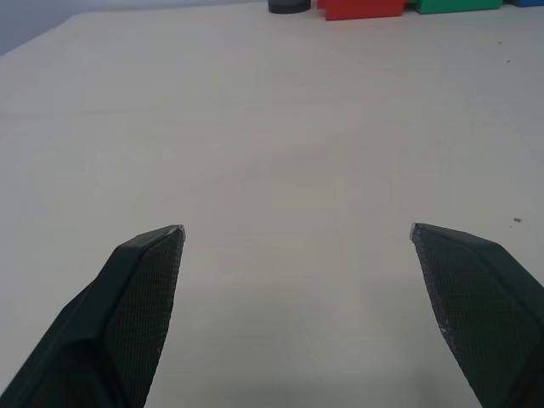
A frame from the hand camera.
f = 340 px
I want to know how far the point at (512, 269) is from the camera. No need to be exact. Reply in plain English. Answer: The point at (512, 269) sits 7 cm from the camera.
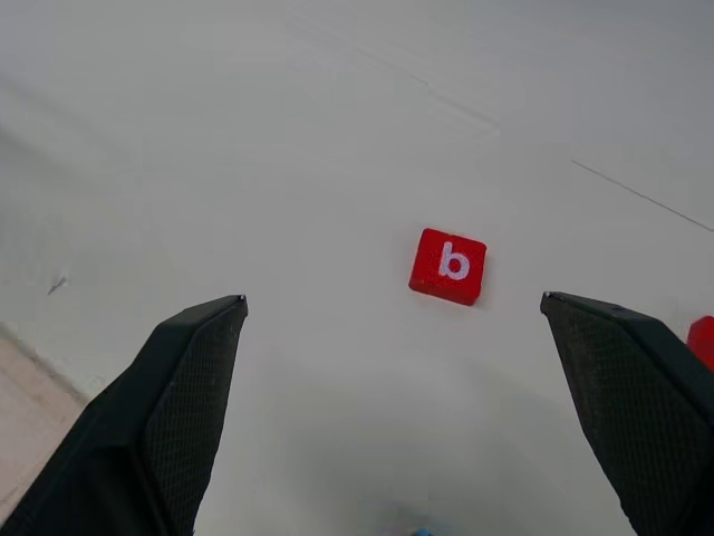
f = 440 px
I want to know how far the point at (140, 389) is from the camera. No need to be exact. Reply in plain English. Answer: The point at (140, 389) sits 6 cm from the camera.
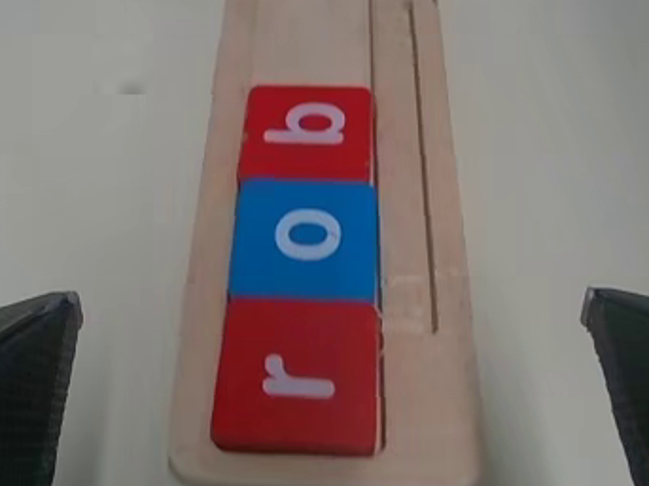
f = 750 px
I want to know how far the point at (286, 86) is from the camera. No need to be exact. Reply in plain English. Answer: The point at (286, 86) sits 18 cm from the camera.
